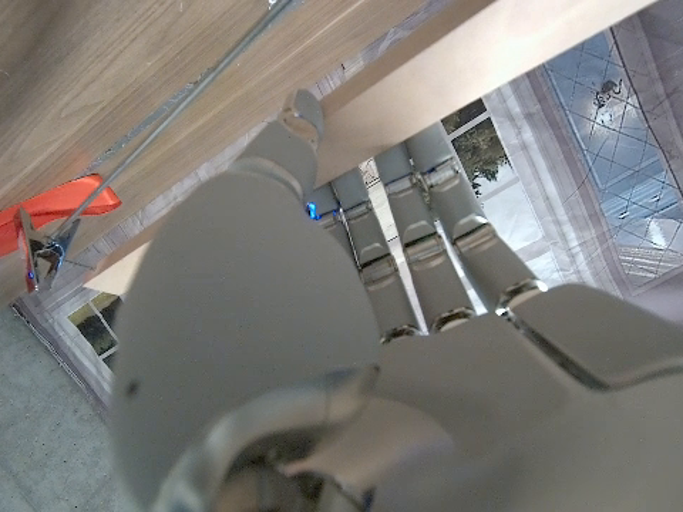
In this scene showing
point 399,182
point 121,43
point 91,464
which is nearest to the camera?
point 399,182

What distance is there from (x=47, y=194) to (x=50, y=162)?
0.270ft

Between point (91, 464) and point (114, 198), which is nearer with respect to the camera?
point (114, 198)

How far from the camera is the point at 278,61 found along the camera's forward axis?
44.4 centimetres

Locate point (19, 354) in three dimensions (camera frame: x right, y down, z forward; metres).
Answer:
(-0.846, 0.239, 0.829)

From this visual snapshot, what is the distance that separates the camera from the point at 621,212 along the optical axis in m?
0.568

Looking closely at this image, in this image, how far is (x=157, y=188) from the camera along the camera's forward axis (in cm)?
63.7

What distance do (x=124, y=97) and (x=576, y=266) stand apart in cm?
74.1

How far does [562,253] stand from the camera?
0.600 meters

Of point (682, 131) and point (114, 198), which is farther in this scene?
point (682, 131)

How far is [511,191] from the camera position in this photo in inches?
23.24

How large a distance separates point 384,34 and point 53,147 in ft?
1.700

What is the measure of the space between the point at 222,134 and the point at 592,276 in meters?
0.731

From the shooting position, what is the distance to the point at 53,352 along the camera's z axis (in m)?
0.847

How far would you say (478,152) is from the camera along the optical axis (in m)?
0.587

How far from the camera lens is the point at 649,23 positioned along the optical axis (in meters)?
0.518

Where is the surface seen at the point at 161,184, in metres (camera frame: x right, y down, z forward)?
(-0.356, -0.130, 0.631)

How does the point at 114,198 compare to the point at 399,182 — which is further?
the point at 114,198

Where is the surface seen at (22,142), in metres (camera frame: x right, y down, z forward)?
(-0.298, -0.096, 0.299)

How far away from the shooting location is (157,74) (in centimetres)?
32.0

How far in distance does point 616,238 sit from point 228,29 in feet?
2.269

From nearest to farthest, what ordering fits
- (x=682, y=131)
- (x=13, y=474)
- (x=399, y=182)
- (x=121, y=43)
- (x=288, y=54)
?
1. (x=399, y=182)
2. (x=121, y=43)
3. (x=288, y=54)
4. (x=682, y=131)
5. (x=13, y=474)

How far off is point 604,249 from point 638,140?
0.179 meters
